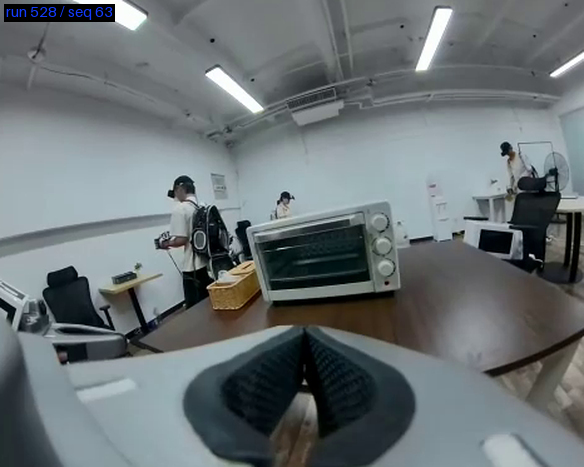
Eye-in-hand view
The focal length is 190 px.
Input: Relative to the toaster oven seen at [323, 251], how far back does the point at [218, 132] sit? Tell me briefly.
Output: Depth difference is 302 centimeters.
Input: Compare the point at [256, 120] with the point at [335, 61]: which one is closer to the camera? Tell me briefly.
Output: Going with the point at [335, 61].
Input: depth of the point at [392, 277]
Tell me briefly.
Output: 47 centimeters.
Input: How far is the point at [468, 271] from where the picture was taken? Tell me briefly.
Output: Maybe 46 centimeters.
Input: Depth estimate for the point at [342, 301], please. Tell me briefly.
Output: 54 centimeters, roughly.
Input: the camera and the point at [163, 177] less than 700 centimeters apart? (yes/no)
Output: yes
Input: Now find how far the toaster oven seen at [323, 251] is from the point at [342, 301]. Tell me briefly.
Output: About 17 centimeters apart.
